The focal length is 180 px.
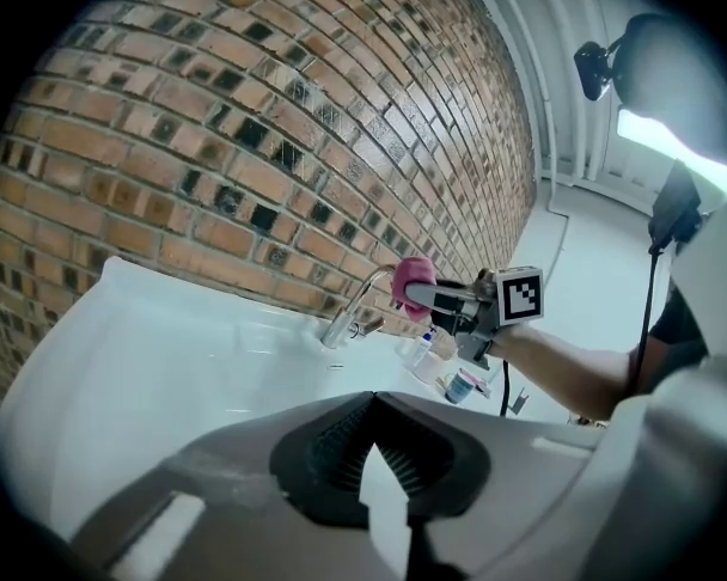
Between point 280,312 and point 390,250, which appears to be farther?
point 390,250

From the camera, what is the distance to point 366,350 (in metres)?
0.542

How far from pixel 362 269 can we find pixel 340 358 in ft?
0.800

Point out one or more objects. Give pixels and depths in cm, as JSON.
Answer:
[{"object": "cloth", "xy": [411, 276], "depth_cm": 26.7}, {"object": "faucet", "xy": [344, 315], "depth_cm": 43.2}]

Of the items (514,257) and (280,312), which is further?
(514,257)

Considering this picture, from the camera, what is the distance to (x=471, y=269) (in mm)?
864

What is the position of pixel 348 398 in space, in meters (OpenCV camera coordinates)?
(-0.008, 0.060, 0.091)

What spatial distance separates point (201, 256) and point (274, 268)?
5.81 inches

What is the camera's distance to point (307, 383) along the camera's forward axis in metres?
0.321

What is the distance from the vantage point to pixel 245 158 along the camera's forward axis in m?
0.245

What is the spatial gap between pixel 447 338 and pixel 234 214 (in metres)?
1.203

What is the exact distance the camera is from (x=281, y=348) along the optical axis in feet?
1.129

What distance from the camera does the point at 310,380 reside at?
329 millimetres

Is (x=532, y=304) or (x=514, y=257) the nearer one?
(x=532, y=304)

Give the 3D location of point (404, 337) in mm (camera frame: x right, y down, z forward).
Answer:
(182, 209, 768)

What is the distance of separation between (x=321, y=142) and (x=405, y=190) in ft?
0.834

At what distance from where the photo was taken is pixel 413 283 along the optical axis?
0.263 m

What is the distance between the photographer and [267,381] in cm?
26.8
